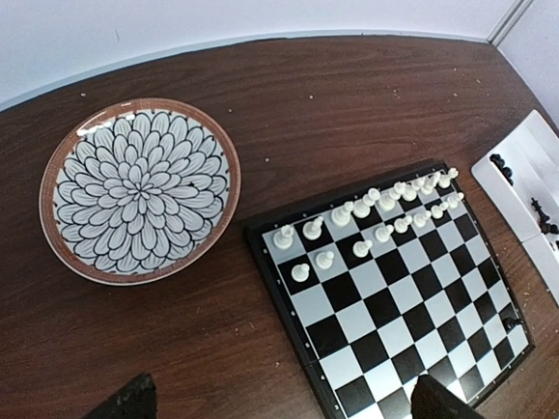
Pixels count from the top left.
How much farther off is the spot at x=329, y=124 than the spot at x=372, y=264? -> Approximately 89 millimeters.
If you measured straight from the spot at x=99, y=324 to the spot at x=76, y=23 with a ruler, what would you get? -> Just about 371 millimeters.
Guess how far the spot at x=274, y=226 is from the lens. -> 316 millimeters.
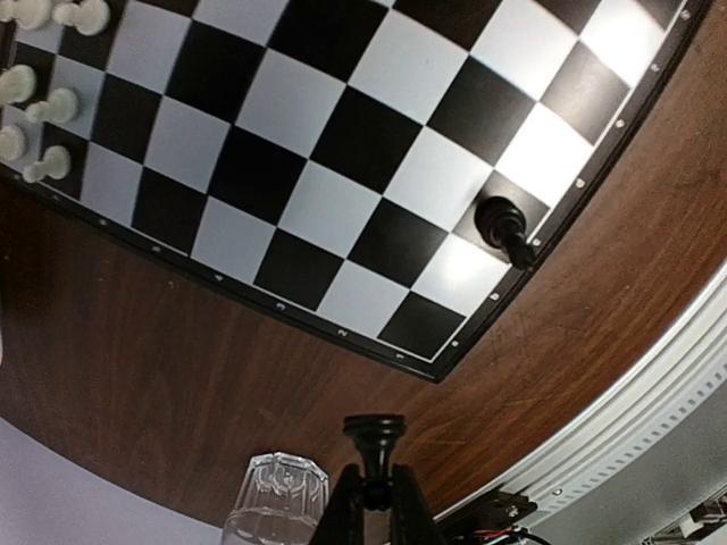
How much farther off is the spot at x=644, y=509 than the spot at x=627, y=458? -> Approximately 83 millimeters.
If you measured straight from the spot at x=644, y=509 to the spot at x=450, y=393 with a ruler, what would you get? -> Just about 416 millimeters.
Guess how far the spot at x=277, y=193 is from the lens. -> 144 millimeters.
